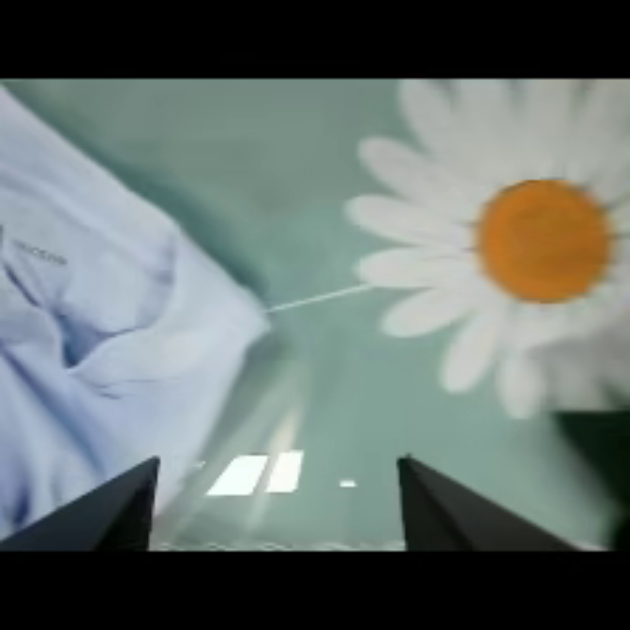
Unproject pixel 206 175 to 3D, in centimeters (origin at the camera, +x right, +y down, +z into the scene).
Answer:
(-2.4, -6.3, 23.0)

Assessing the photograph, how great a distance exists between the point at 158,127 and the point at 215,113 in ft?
0.078

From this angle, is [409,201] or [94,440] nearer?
[409,201]

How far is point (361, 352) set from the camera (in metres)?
0.232

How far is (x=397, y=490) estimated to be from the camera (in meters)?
0.250

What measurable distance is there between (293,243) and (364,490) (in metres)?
0.103

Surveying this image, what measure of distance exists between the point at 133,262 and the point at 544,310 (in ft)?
0.505

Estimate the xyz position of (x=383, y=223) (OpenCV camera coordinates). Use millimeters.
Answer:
(36, -41, 209)

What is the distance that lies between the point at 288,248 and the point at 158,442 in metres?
0.117

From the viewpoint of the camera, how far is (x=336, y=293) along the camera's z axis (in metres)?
0.227

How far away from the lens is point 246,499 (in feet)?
0.954

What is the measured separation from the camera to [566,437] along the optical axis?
21.1cm

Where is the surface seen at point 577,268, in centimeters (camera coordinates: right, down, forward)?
(8.9, -2.4, 18.9)

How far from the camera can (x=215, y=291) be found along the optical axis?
24.9 cm

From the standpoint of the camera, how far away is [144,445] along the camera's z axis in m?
0.296

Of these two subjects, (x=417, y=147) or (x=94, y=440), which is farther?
(x=94, y=440)

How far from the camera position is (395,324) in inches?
8.73

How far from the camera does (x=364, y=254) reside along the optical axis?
0.710 ft

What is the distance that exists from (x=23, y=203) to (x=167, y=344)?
0.084m

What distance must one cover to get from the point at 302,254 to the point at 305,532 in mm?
127
